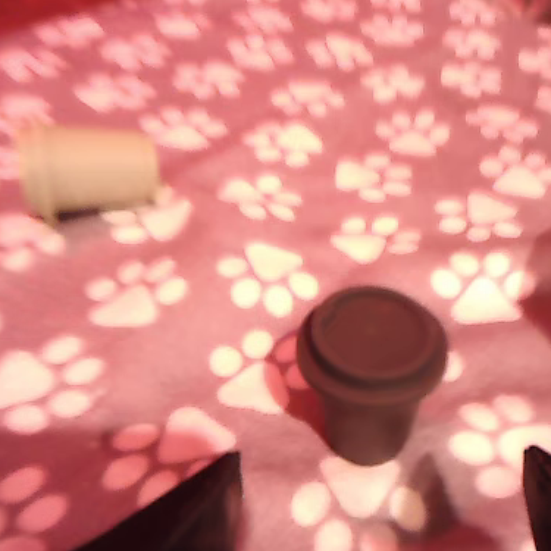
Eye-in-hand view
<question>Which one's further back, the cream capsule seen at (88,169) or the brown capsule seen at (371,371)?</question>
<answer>The cream capsule</answer>
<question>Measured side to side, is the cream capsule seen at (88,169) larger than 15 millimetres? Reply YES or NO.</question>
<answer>YES</answer>
